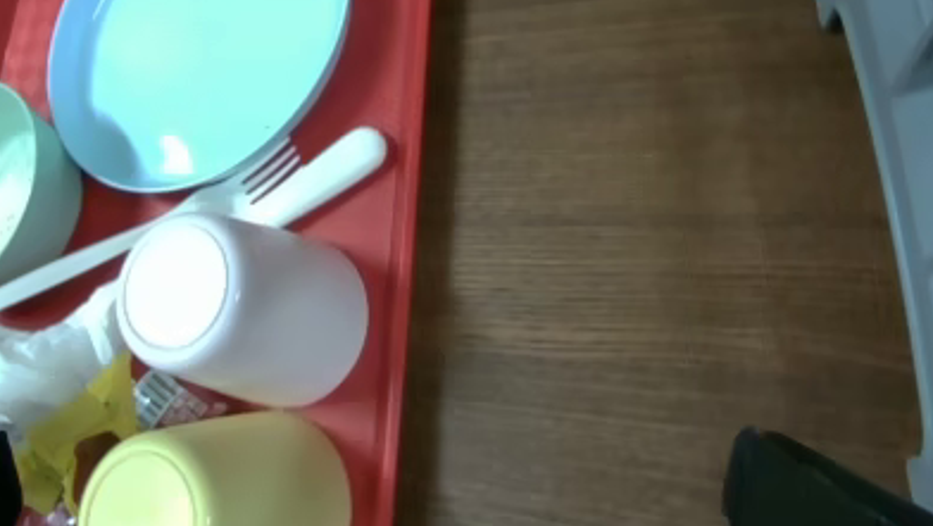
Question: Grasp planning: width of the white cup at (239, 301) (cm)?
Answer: roughly 6.1 centimetres

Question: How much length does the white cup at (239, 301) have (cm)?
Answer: I'd say 10.0 centimetres.

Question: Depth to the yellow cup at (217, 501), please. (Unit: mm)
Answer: 243 millimetres from the camera.

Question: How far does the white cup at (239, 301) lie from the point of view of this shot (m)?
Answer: Close to 0.257 metres.

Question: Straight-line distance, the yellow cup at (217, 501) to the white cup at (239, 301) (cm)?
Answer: About 6.3 centimetres apart.

